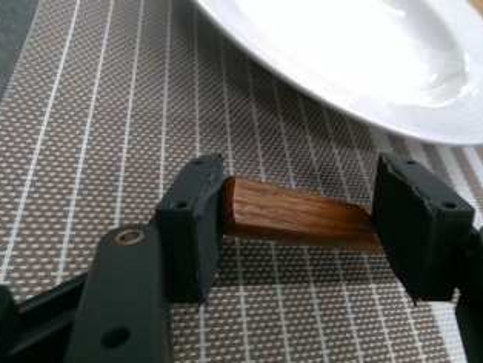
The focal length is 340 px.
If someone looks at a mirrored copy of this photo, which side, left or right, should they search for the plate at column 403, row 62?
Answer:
Left.
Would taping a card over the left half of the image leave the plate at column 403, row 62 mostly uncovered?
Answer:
Yes.
